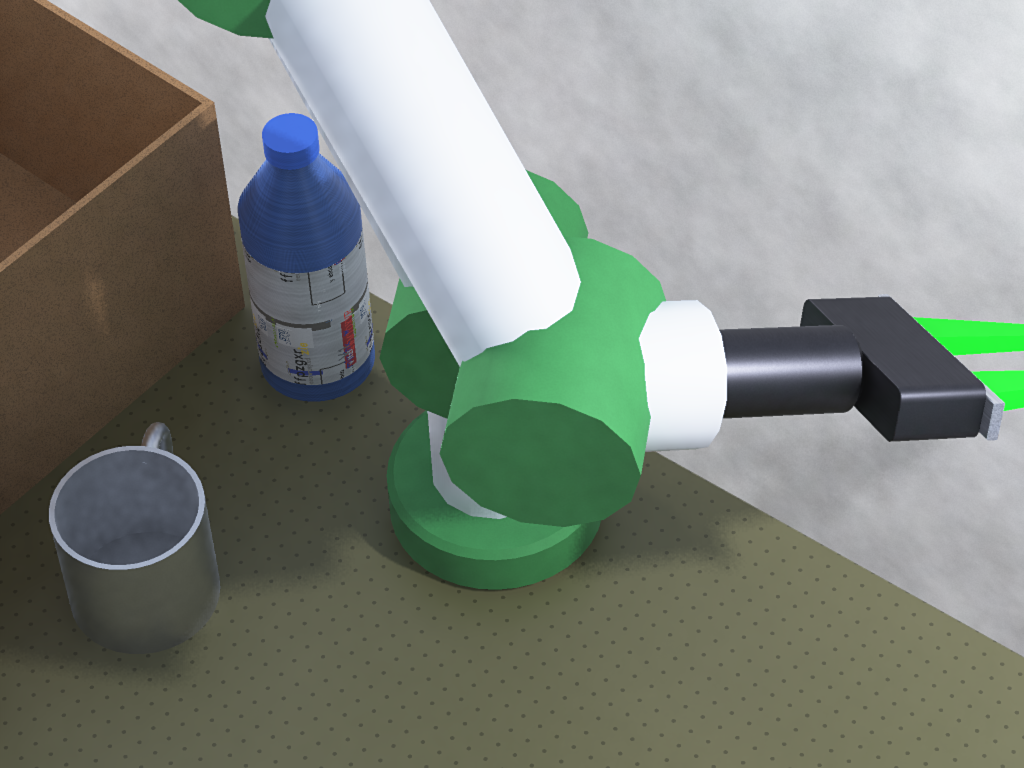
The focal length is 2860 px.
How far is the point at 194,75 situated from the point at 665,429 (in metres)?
0.860

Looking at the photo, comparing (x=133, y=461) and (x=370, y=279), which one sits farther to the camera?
(x=370, y=279)

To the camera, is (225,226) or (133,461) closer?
(133,461)

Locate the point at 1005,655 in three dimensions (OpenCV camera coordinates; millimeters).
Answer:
(264, 145, 1531)

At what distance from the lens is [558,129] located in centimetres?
183.9

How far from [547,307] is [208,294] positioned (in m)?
0.433

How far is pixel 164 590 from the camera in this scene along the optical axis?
4.957 feet

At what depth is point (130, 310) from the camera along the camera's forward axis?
5.289 ft

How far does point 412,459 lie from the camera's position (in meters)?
1.583

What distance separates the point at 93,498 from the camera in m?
1.557

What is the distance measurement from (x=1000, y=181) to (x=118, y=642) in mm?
552

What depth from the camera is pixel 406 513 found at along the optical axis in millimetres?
1560

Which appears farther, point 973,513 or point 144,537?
point 973,513

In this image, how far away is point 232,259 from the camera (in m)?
1.669

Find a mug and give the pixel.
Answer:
[135, 527]

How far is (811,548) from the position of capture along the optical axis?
1.580m

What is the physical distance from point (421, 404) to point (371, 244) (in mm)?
622

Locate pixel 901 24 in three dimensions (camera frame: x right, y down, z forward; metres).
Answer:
(0.214, -0.198, 1.574)
